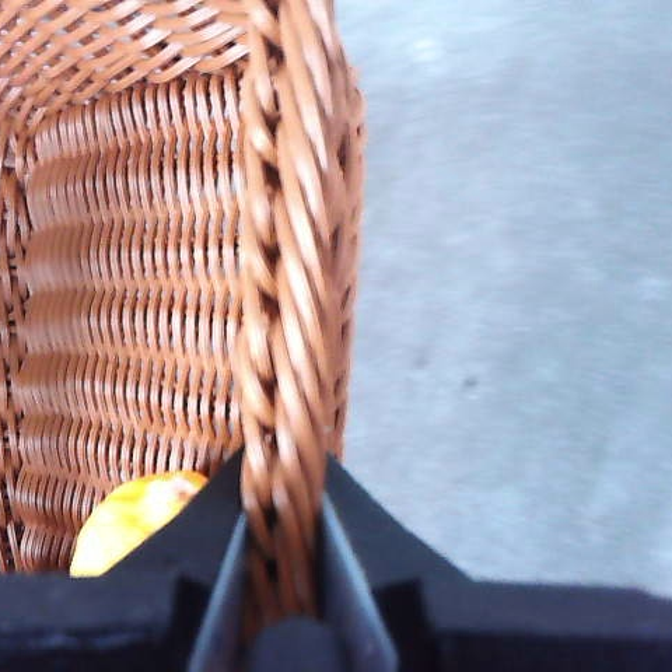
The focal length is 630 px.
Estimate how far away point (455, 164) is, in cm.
31.0
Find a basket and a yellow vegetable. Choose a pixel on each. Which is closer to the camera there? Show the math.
Basket: pixel (97, 199), depth ~ 22.3 cm
Yellow vegetable: pixel (143, 504), depth ~ 17.5 cm
Depths: 17.5 < 22.3
Closer: yellow vegetable
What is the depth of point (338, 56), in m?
0.102
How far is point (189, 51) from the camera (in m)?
0.191
